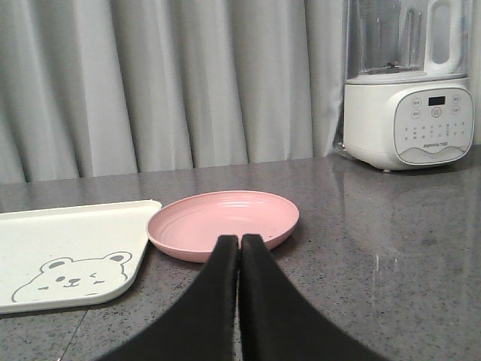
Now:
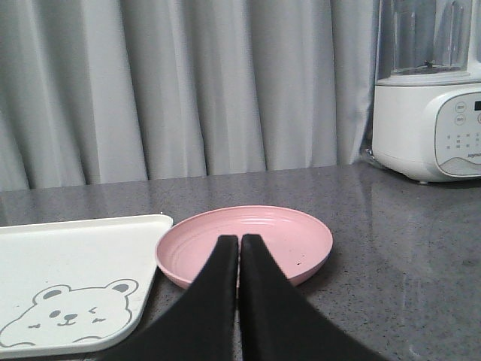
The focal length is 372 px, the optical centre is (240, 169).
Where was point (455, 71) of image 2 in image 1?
[413, 71]
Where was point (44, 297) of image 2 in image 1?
[50, 267]
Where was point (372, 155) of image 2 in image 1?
[344, 147]
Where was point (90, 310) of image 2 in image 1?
[91, 275]
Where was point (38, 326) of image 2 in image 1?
[47, 287]
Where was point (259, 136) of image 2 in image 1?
[241, 131]
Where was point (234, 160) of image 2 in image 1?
[218, 154]
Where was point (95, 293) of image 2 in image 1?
[95, 263]
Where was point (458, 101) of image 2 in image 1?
[413, 97]
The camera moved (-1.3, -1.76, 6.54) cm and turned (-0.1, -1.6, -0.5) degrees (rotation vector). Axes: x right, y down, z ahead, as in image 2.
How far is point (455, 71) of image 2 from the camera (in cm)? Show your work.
Match in image 1: (413, 71)
Lens distortion: small
With the camera's turn undone = (413, 71) rotated by (0.1, 1.6, 0.5) degrees = (427, 71)
Shift in x = 427 - 455 = -28 px
Pixels from centre = 427 - 240 = 187 px
Depth = (focal length * move right - pixels from centre * move ahead) / shift = (372 * (-1.3) - 187 * 6.54) / (-28) = (-483.6 - 1222.98) / (-28) = -1706.58 / (-28) = 60.9 cm
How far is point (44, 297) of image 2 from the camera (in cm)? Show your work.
Match in image 1: (50, 267)
Lens distortion: small
With the camera's turn undone = (50, 267) rotated by (0.1, 1.6, 0.5) degrees = (62, 263)
Shift in y = 263 - 297 = -34 px
Pixels from centre = 263 - 169 = 94 px
Depth = (focal length * move down - pixels from centre * move ahead) / shift = (372 * (-1.76) - 94 * 6.54) / (-34) = (-654.72 - 614.76) / (-34) = -1269.48 / (-34) = 37.3 cm
